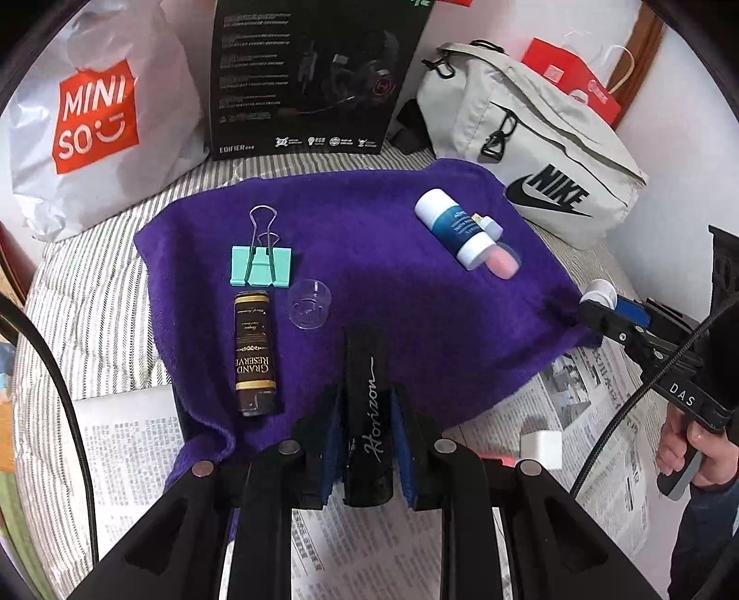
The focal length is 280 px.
depth to the spot at <343, 213> ... 23.4 centimeters
the spot at <595, 245> depth from viewpoint ... 39.5 centimeters
the spot at <266, 195> → the spot at <269, 102> length ... 13.0 centimeters
the spot at <298, 485> vs the spot at <266, 195> closest ... the spot at <298, 485>
the spot at <595, 245> distance from the spot at <298, 485> ... 59.3 centimeters
